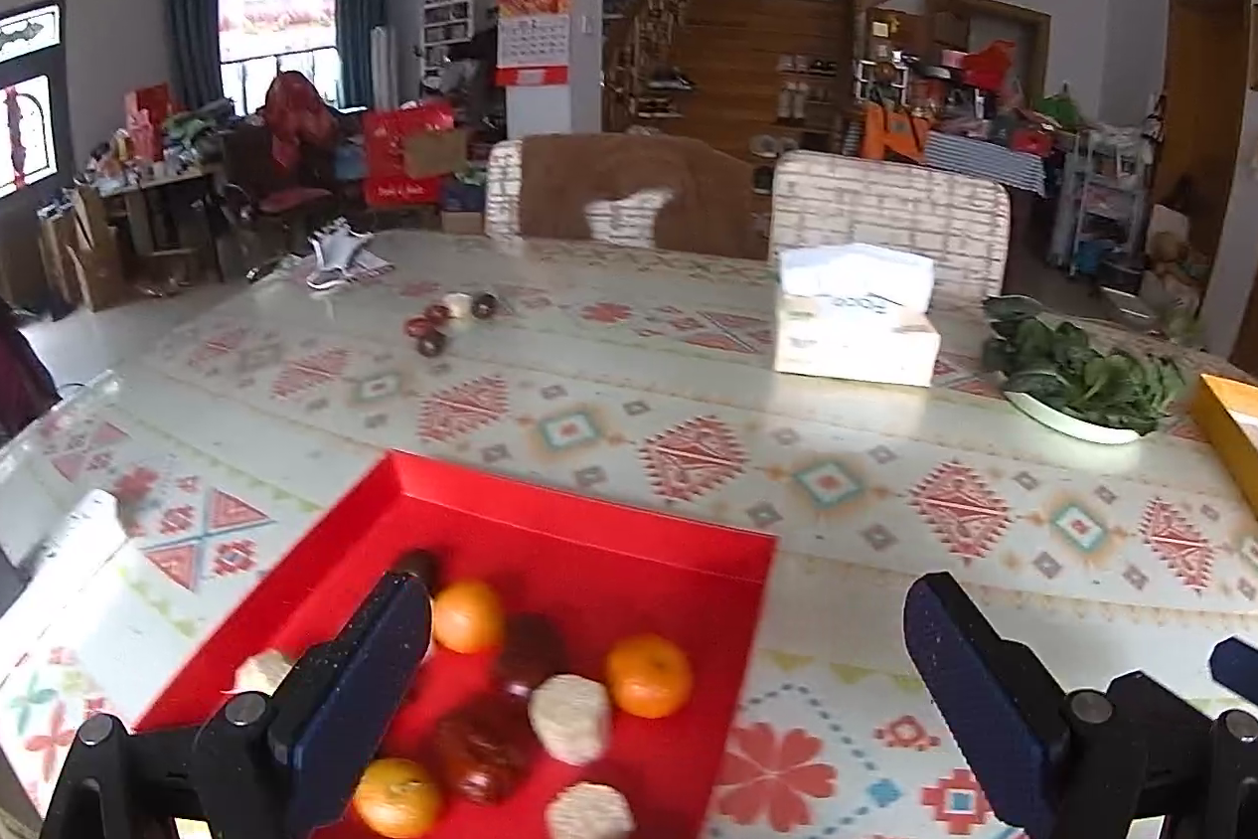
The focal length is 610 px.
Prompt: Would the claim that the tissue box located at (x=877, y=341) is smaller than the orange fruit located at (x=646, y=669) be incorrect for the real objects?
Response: Yes.

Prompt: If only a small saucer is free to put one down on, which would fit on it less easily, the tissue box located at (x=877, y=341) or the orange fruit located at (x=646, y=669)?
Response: The tissue box.

